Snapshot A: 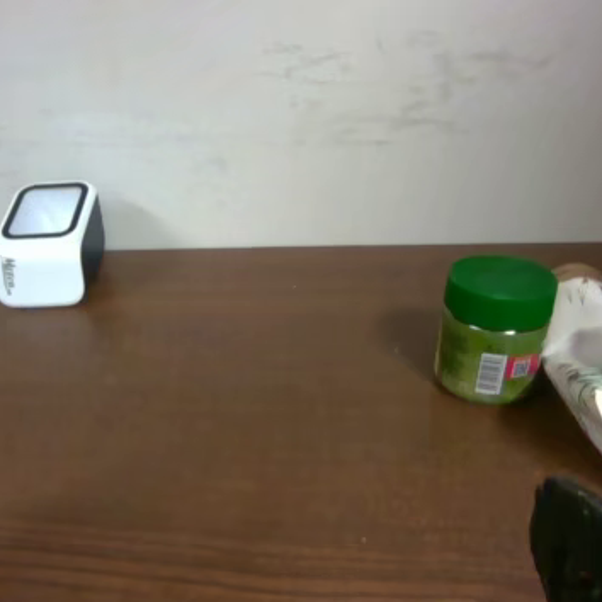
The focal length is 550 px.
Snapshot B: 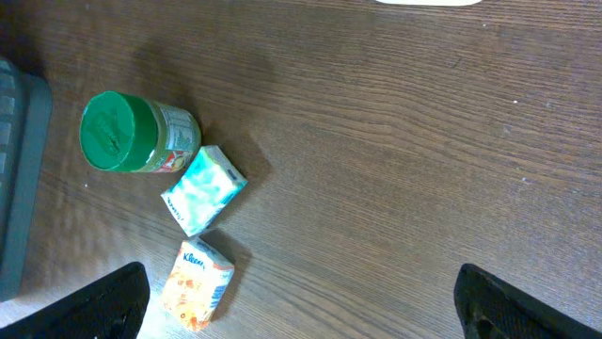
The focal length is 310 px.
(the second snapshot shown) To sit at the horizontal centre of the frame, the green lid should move right.
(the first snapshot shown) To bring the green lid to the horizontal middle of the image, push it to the left.
